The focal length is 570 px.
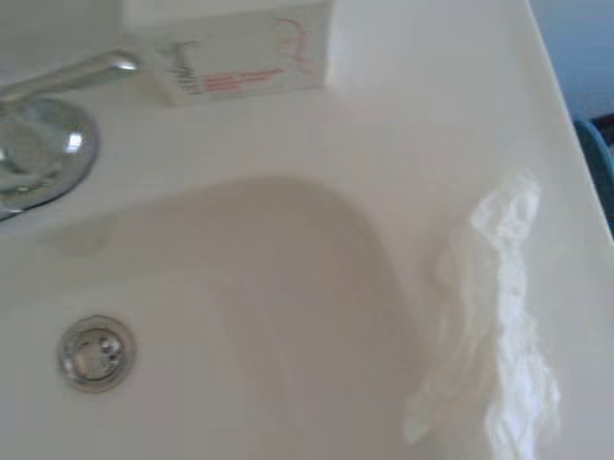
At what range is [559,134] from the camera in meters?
0.392

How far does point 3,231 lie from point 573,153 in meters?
0.394

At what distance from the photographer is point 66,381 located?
1.282 ft

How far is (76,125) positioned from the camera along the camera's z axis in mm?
402

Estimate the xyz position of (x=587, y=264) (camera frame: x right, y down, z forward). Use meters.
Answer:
(0.175, 0.020, 0.373)

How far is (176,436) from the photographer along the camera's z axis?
0.380m

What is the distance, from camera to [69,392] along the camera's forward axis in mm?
390

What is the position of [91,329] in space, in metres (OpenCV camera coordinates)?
(-0.153, 0.066, 0.396)

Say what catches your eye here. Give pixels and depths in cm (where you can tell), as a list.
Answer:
- drain [95,352]: 39.3 cm
- tissue [500,325]

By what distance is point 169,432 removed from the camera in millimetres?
379

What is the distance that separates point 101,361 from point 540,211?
310mm

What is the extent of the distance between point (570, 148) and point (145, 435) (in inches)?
13.44

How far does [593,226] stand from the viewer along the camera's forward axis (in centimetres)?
37.8

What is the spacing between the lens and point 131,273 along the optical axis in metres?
0.400
